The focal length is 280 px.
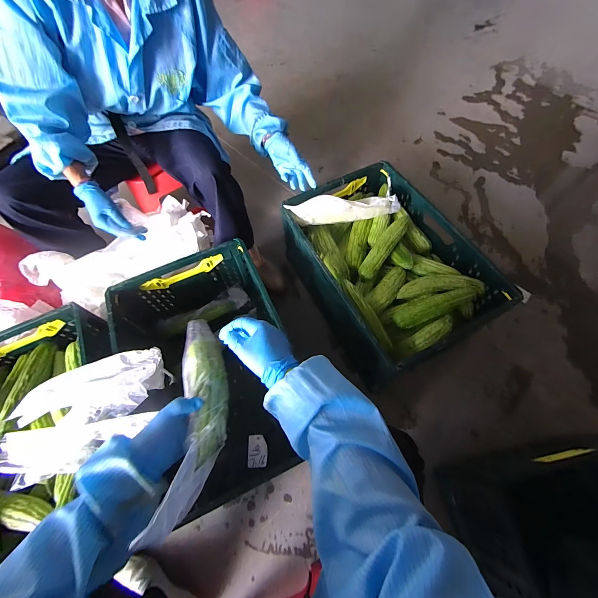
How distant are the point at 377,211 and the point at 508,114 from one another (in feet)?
4.63

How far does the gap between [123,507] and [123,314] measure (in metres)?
0.57

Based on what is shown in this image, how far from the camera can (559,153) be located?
142.1 centimetres

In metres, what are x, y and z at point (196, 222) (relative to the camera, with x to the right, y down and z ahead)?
(-0.354, -0.262, 0.977)

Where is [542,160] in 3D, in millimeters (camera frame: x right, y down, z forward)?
(1198, -681, 1397)

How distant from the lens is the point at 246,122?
84.8 cm

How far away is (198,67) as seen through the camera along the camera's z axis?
745mm

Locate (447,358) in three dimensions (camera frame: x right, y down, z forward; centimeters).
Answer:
(45.4, 18.1, 86.8)

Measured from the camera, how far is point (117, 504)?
361 mm

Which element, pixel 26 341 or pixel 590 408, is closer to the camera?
pixel 26 341

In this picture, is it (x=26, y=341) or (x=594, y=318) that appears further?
(x=594, y=318)

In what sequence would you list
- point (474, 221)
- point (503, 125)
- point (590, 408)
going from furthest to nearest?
point (503, 125) > point (474, 221) > point (590, 408)

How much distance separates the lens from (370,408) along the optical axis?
0.36m

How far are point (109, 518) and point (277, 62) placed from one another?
96.99 inches

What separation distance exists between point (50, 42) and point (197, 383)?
74.1 centimetres

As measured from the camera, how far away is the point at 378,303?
77.1 centimetres

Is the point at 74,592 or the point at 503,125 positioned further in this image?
the point at 503,125

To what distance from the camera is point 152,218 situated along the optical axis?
36.30 inches

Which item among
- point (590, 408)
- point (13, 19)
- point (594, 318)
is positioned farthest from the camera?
point (594, 318)

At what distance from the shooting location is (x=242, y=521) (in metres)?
0.76

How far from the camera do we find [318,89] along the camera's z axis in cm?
173.4

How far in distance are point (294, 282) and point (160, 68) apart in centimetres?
70.3

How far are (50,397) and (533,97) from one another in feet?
8.57
